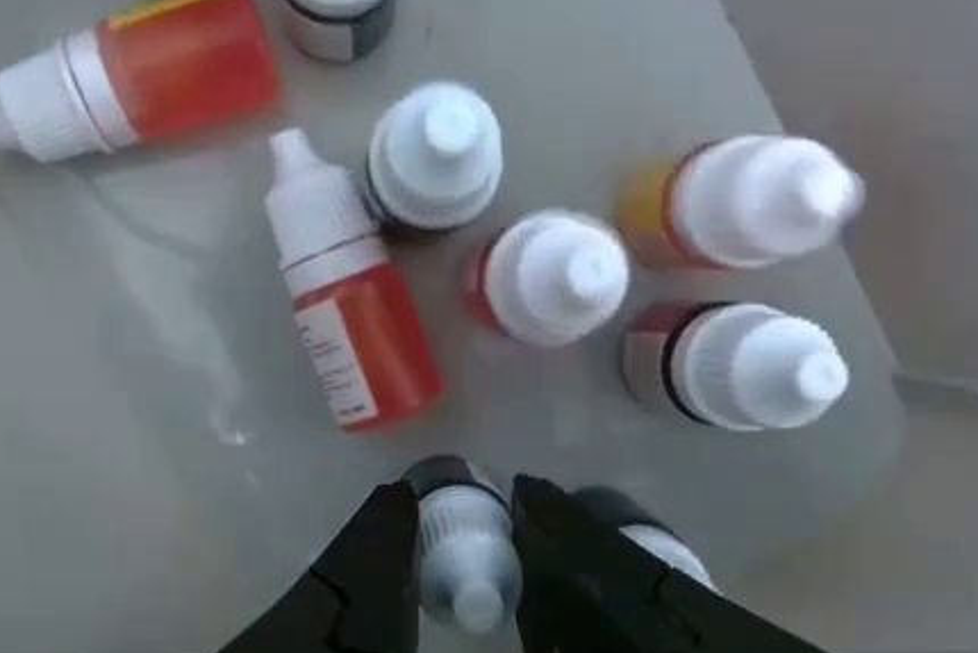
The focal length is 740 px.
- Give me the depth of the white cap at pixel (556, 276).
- The white cap at pixel (556, 276) sits about 4.1 in away.
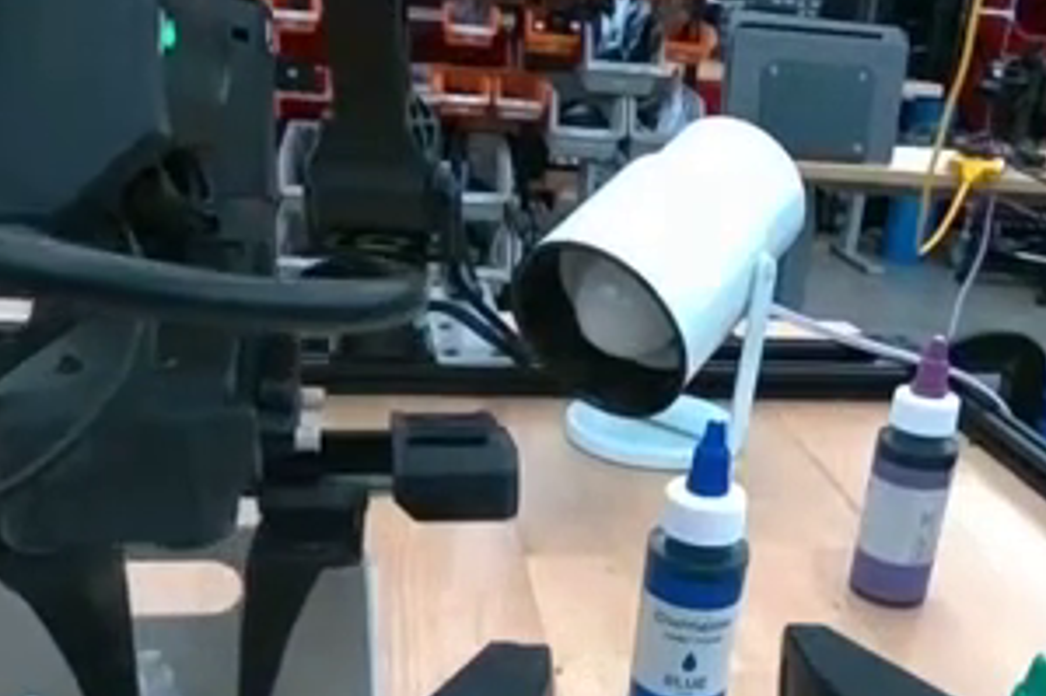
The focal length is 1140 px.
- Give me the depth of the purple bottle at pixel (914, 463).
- The purple bottle at pixel (914, 463) sits about 17.9 in away.
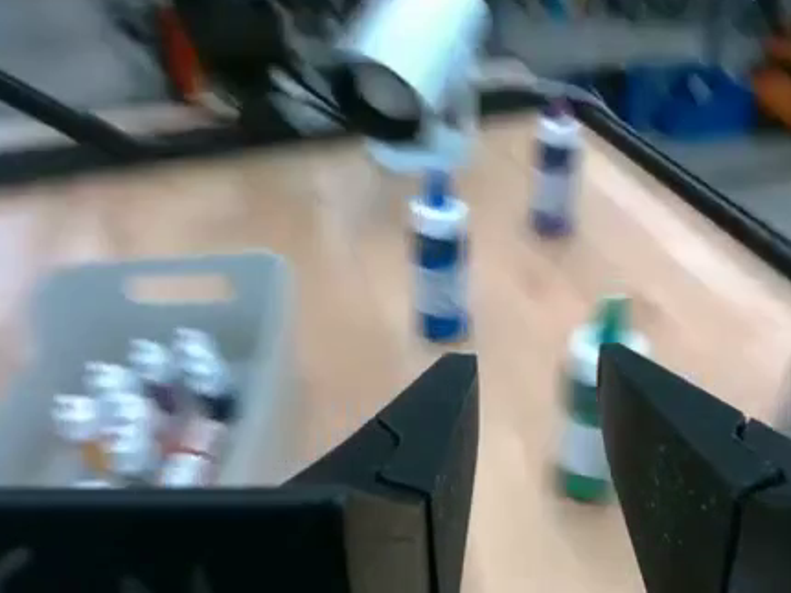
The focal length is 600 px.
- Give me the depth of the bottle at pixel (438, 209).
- The bottle at pixel (438, 209) sits about 13.2 in away.
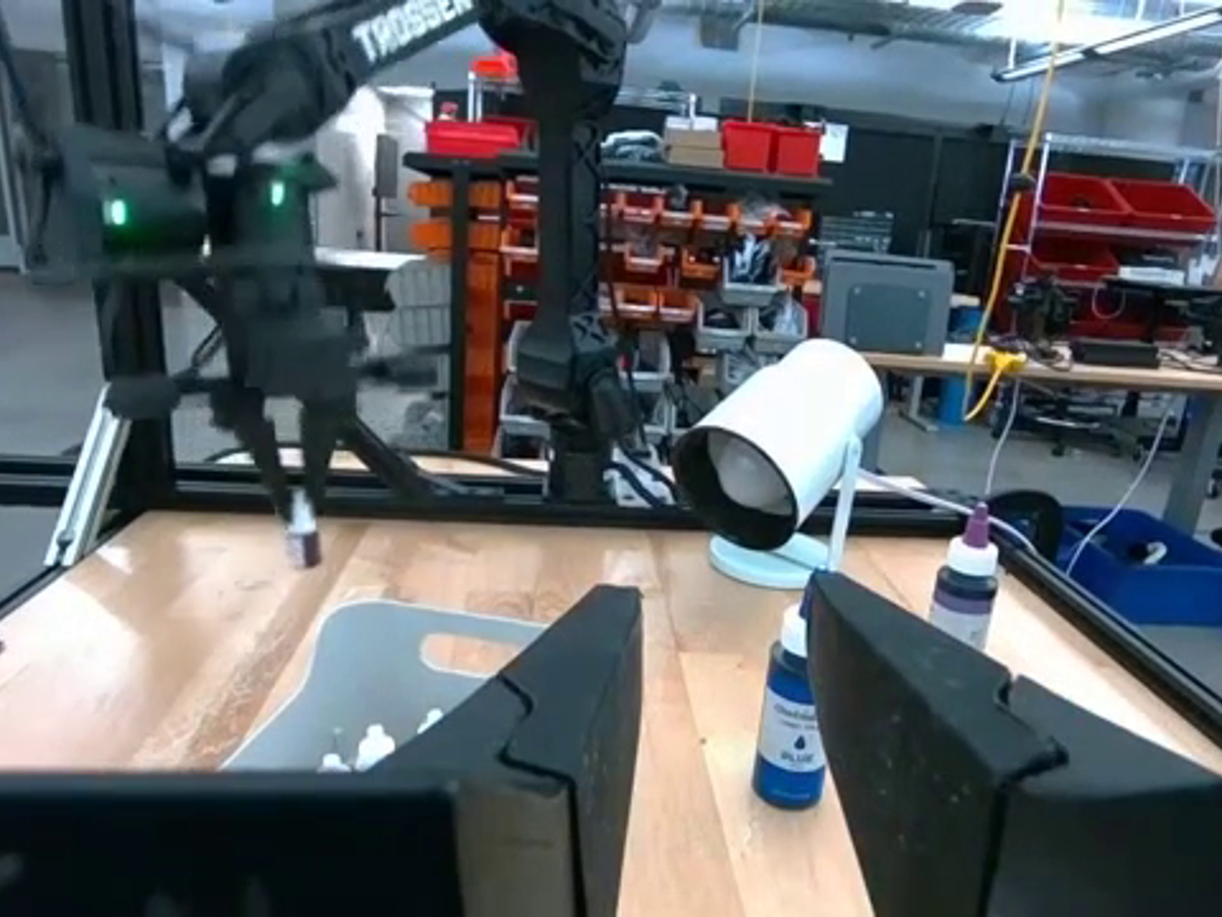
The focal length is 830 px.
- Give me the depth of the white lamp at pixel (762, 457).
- The white lamp at pixel (762, 457) sits about 22.5 in away.
